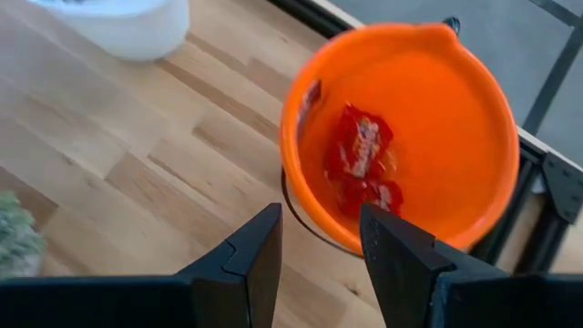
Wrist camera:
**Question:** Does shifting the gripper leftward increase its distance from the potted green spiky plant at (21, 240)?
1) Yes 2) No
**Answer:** 2)

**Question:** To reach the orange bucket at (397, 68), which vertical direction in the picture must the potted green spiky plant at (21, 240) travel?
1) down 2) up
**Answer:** 2)

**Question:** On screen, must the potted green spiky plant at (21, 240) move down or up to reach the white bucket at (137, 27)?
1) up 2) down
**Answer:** 1)

